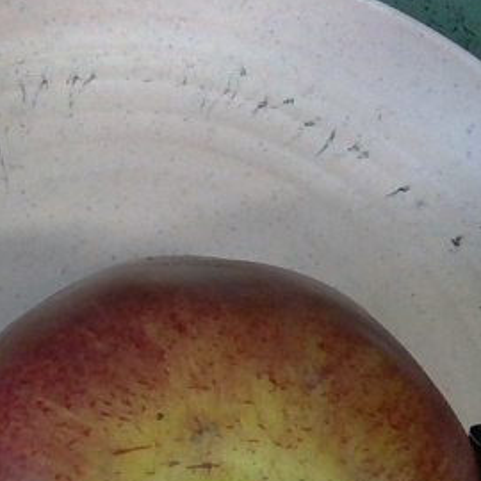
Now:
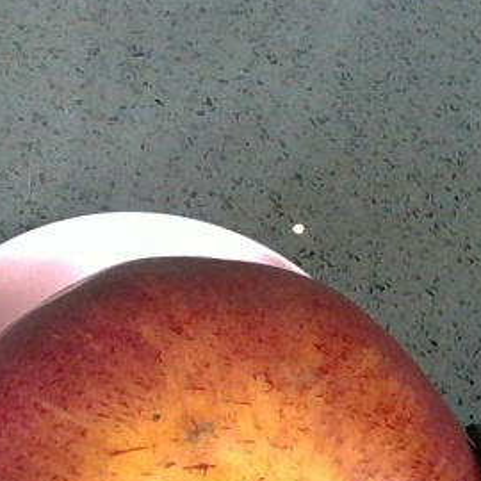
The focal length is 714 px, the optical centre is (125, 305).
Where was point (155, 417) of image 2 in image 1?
moved
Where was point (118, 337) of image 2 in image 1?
moved
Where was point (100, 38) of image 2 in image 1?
out of view
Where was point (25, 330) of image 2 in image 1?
on the gripper
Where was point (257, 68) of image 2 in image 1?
out of view
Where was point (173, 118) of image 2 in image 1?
out of view
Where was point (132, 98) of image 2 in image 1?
out of view
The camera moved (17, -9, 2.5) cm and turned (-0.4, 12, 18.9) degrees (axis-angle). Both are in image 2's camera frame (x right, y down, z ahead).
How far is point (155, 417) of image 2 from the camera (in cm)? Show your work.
In image 1: it moved, so can't triangulate
Depth by eye ≈ 7.4 cm
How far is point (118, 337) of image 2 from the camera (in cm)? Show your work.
In image 1: it moved, so can't triangulate
Depth by eye ≈ 8.0 cm
